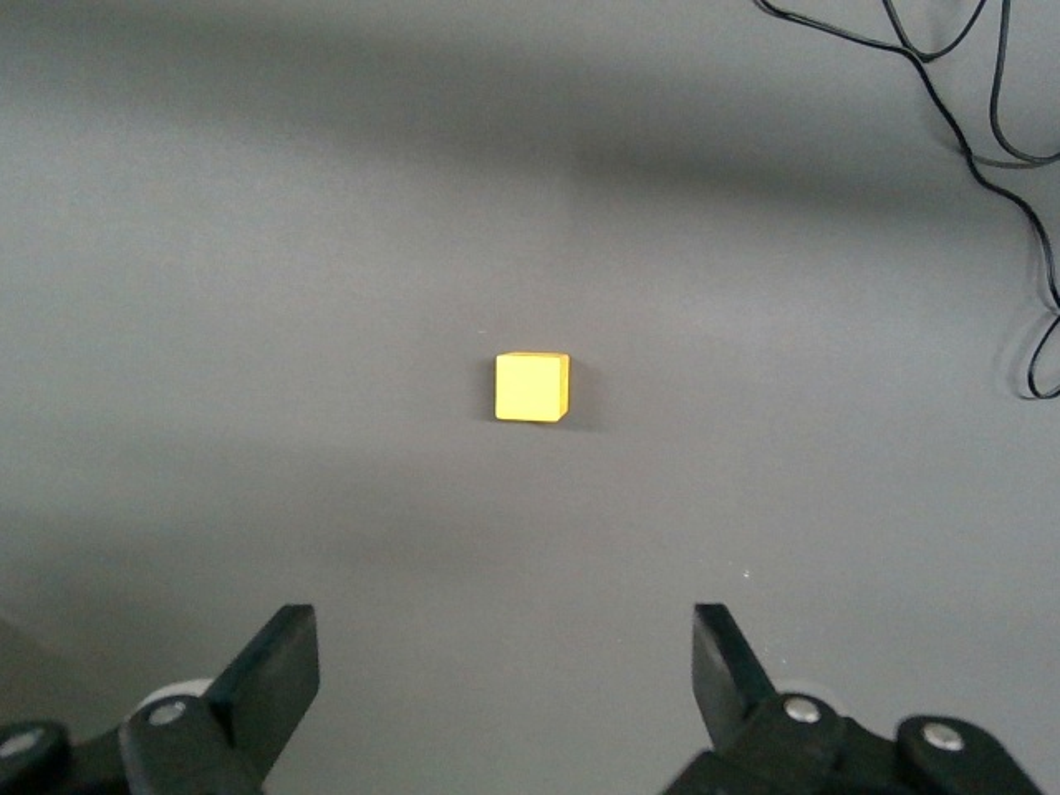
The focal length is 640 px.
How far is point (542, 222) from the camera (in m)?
0.524
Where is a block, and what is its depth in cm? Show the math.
Pixel: (532, 386)
Endpoints: (532, 351), (532, 421)
Apparent size = 421 - 351 = 70 px
Actual size ≈ 5.3 cm
Distance from the camera = focal length × actual size / apparent size = 640 × 5.3 / 70 = 48.5 cm
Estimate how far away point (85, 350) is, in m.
0.564
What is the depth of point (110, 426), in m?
0.572
